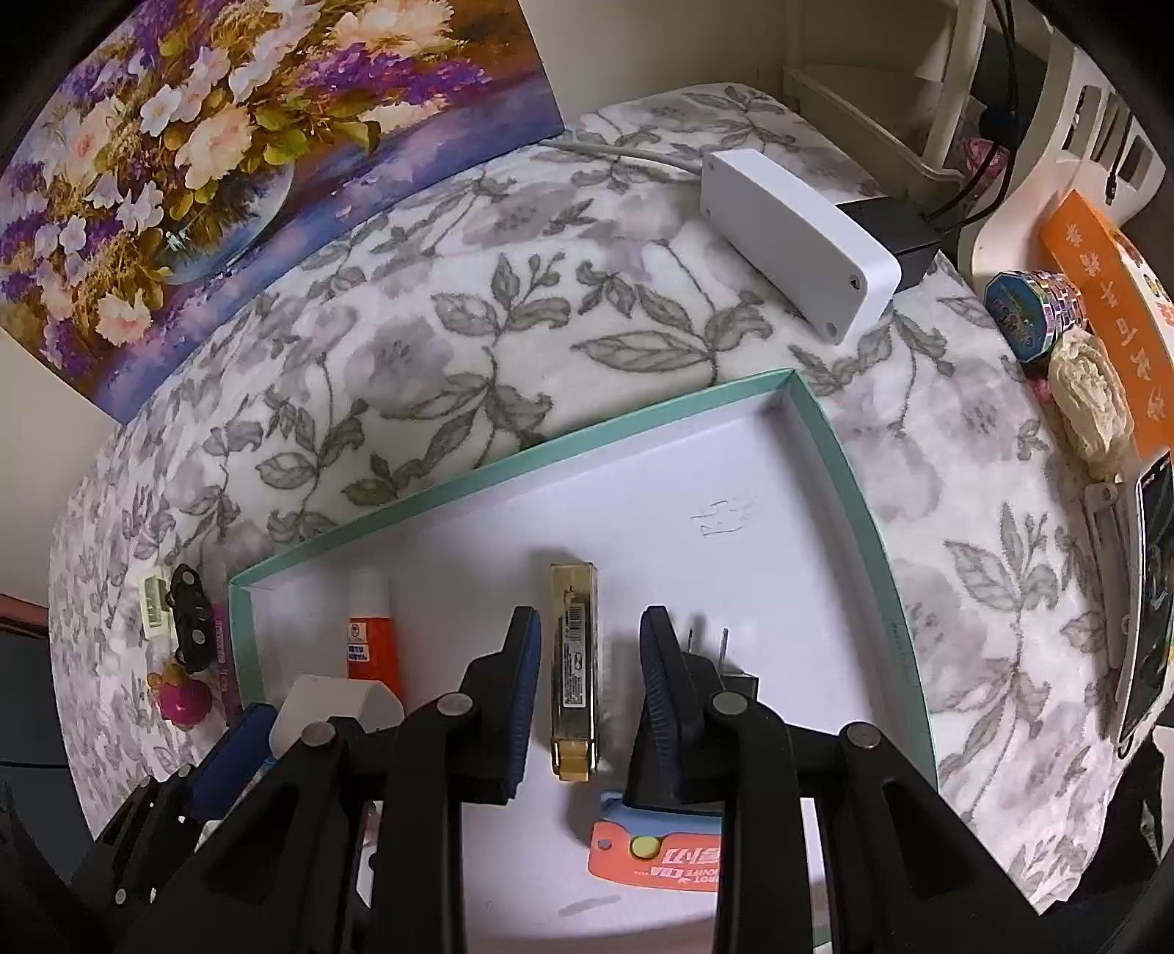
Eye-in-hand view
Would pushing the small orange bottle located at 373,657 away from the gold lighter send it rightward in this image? no
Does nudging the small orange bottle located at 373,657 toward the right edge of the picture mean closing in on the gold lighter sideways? yes
